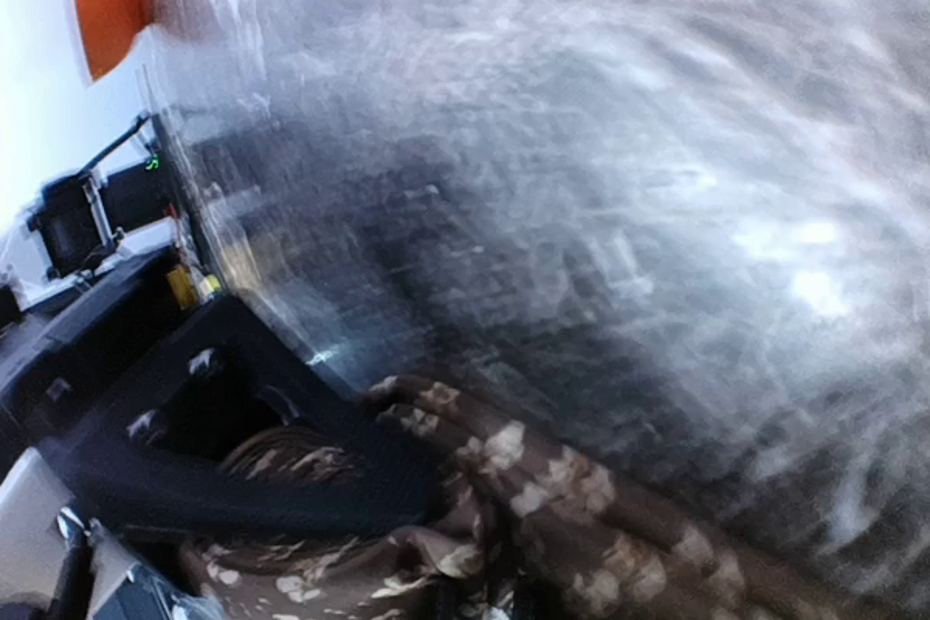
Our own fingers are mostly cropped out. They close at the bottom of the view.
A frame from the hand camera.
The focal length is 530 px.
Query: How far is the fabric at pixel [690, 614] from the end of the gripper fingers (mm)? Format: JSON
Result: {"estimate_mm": 50}
